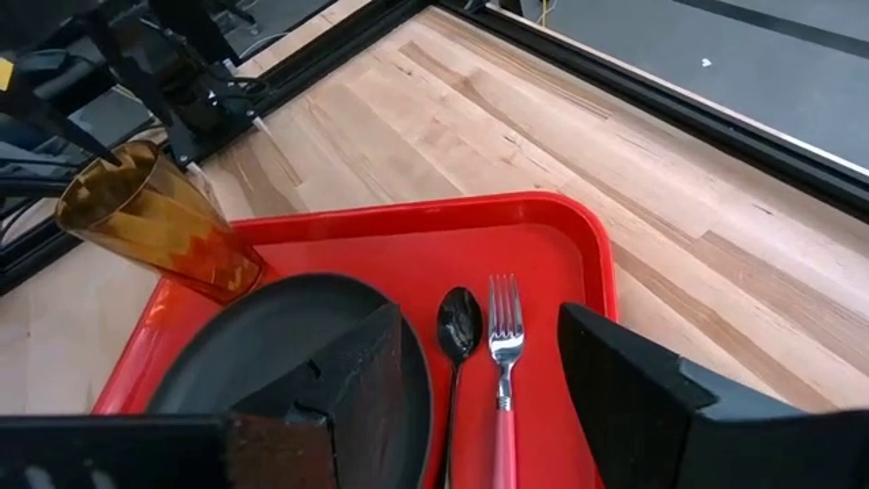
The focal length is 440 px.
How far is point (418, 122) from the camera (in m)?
0.518
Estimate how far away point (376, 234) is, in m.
0.443
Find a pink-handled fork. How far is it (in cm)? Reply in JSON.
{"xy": [505, 310], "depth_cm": 35.7}
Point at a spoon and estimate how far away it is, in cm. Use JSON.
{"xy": [459, 314], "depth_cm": 35.0}
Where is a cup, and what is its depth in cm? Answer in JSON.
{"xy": [131, 208], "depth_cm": 32.2}
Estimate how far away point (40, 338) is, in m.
0.506
